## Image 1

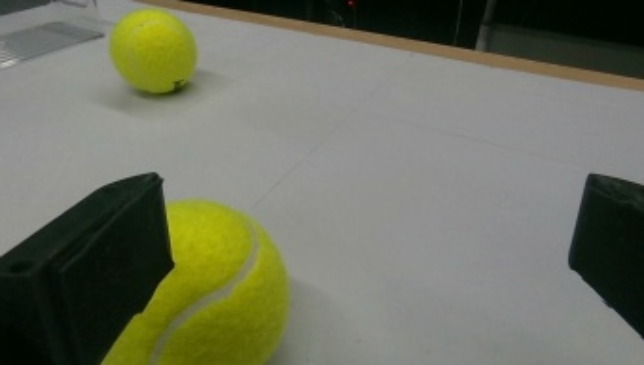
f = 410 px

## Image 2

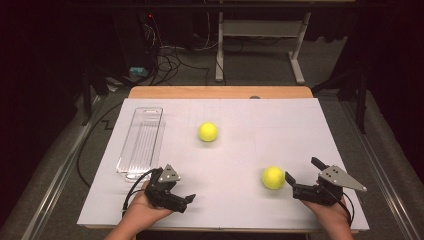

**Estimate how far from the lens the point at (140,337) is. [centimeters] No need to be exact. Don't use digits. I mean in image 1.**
eleven centimetres

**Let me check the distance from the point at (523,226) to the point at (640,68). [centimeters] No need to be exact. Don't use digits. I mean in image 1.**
one hundred forty-five centimetres

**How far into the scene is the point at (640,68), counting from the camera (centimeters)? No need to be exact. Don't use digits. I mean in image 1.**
one hundred twenty-seven centimetres

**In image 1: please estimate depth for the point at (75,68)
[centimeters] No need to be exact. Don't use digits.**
thirty-nine centimetres

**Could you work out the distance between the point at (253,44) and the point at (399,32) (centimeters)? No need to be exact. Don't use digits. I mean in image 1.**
one hundred forty-four centimetres

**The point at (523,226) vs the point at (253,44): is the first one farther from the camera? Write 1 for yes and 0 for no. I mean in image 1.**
0

